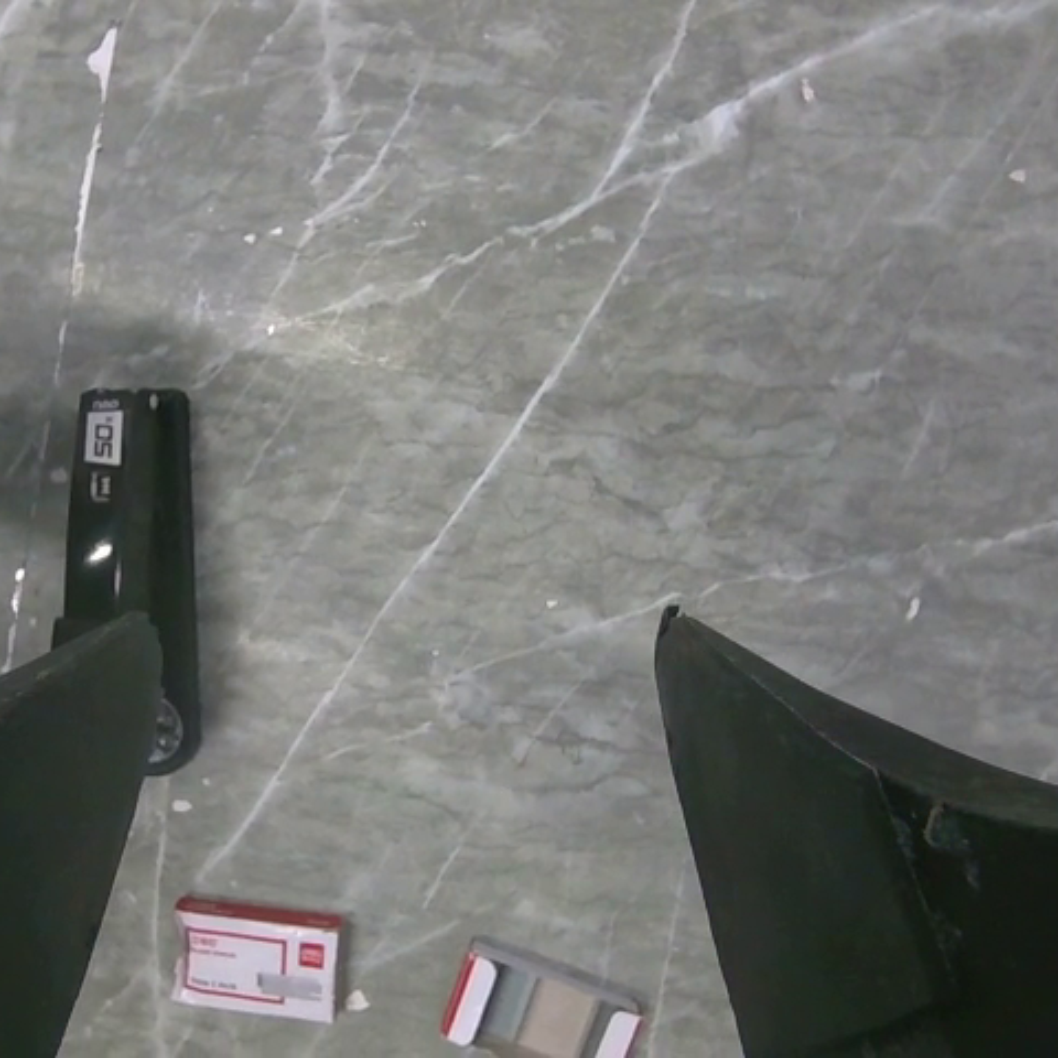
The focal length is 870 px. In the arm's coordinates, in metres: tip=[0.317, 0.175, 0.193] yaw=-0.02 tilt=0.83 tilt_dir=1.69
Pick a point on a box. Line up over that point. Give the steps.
Box: at (256, 959)
Spot straight below the gripper: (498, 545)
Gap right in the image ≈ -0.093 m
Gap up in the image ≈ -0.166 m
Image right, in the arm's axes = (cos(yaw), sin(yaw)) = (cos(-0.02), sin(-0.02)) = (1.000, -0.020)
Image up, in the arm's axes = (-sin(yaw), cos(yaw)) = (0.020, 1.000)
Move = gap right × image right + gap up × image up = -0.093 × (1.000, -0.020) + (-0.166) × (0.020, 1.000) = (-0.096, -0.164) m
New position = tip + move = (0.317, 0.175) + (-0.096, -0.164) = (0.221, 0.011) m
Length of the move = √((-0.096)² + (-0.164)²) = 0.190 m
Already lined up (within 0.02 m)? 0.190 ≥ 0.02, so no
